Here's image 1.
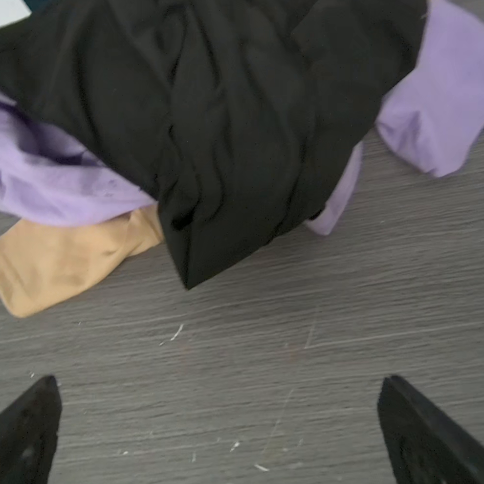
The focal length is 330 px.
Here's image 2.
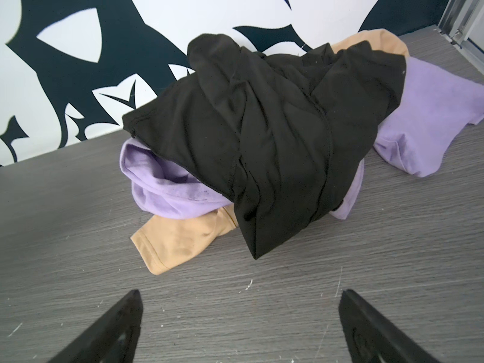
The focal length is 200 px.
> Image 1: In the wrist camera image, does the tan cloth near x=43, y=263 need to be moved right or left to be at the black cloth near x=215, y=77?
right
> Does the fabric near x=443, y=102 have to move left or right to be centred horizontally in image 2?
left
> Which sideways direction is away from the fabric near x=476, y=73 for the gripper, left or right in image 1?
left
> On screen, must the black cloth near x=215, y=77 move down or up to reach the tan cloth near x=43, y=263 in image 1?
down
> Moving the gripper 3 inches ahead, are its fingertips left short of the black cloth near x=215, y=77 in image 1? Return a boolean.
true
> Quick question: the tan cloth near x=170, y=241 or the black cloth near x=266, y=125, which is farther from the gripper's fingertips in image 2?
tan cloth
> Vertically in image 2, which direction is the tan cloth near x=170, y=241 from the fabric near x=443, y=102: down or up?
down
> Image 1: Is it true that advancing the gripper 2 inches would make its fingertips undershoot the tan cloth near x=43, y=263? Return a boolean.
true
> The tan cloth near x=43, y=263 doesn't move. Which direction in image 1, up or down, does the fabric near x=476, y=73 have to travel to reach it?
down
